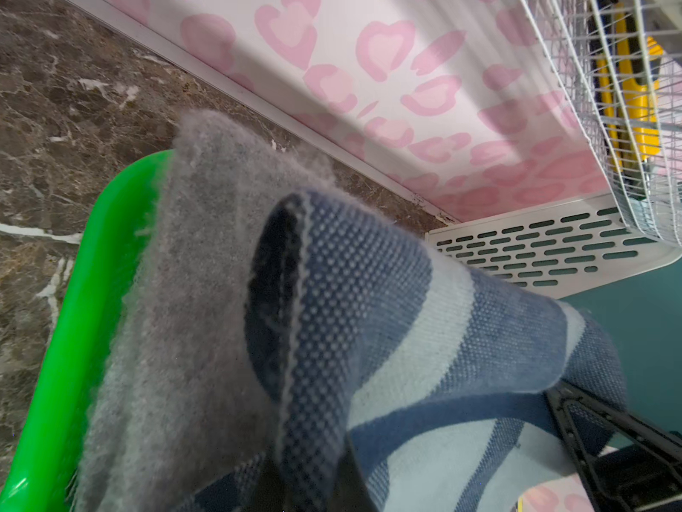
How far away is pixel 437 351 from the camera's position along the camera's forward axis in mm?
102

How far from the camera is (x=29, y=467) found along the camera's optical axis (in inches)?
4.23

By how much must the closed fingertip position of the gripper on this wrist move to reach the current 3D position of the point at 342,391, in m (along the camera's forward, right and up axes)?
(-0.025, 0.010, 0.020)

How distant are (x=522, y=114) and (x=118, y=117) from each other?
0.432 meters

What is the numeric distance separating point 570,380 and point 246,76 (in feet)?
1.237

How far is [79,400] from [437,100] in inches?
15.38

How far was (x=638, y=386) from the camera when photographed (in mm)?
299

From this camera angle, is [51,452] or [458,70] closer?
[51,452]

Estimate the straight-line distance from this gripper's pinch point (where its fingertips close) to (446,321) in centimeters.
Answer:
5.5

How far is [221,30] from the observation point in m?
0.256

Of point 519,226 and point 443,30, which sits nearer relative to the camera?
point 443,30

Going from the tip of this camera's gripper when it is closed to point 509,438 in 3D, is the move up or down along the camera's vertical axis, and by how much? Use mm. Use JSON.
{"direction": "down", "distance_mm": 54}

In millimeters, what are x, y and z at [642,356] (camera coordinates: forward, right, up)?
(304, 284, -89)

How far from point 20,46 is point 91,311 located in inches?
8.93

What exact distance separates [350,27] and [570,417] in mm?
330

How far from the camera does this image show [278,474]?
6.5cm

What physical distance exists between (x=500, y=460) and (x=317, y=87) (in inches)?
13.50

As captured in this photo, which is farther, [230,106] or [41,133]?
[230,106]

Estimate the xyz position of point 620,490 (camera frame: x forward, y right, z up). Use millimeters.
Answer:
(198, 173, -136)

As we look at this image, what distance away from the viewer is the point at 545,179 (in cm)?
49.0

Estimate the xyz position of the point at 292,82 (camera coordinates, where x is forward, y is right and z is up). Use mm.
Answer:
(309, -55, 178)

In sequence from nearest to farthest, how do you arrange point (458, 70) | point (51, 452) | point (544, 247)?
point (51, 452)
point (458, 70)
point (544, 247)

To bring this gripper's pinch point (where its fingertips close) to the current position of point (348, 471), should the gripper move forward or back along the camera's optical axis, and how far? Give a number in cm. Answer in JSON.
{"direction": "back", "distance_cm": 2.6}

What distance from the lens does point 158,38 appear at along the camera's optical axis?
261 millimetres

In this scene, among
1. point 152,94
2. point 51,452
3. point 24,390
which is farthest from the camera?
point 152,94

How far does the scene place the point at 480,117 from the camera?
365 mm

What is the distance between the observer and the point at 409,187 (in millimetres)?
510
